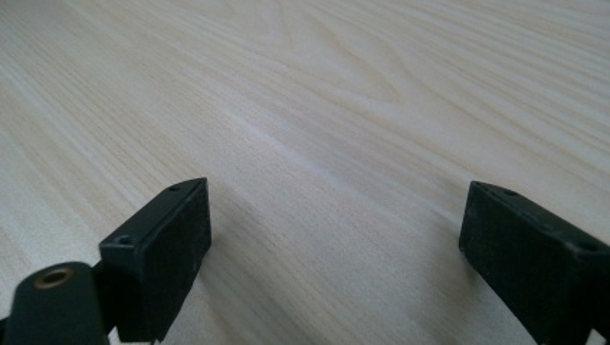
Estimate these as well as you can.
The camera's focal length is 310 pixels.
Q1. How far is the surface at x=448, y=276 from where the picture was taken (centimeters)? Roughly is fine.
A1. 10 cm

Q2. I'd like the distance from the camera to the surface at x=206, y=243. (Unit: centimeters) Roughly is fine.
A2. 10 cm

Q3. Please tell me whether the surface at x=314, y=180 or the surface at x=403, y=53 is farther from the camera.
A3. The surface at x=403, y=53

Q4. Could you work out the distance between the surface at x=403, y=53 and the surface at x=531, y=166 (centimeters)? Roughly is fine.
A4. 7 cm

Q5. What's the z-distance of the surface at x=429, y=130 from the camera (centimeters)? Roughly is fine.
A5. 12 cm

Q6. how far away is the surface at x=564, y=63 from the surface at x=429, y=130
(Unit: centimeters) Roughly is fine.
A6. 8 cm

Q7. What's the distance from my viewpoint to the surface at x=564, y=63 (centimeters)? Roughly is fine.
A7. 14 cm

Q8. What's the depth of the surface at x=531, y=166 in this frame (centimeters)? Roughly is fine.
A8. 11 cm

